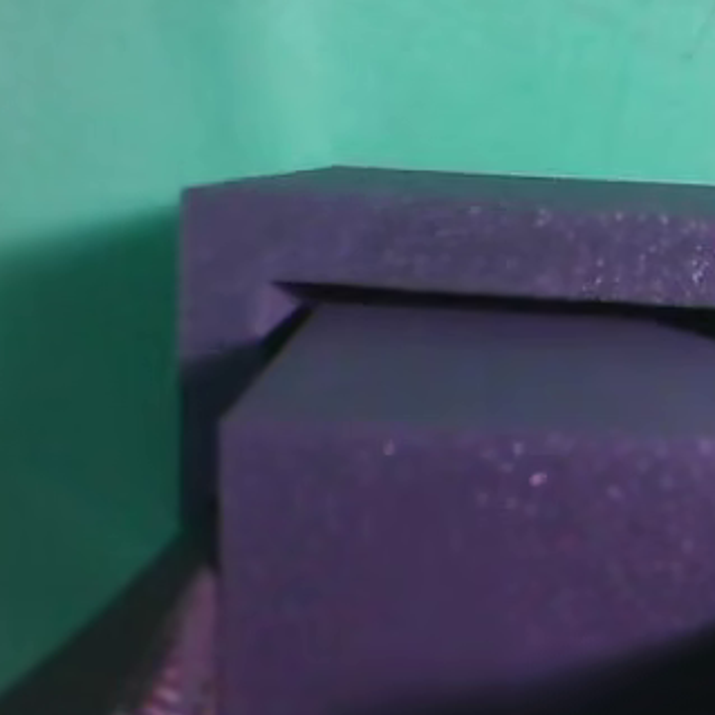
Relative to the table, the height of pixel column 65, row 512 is 0 millimetres.
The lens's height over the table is 218 millimetres.
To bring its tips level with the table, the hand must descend 101 millimetres.
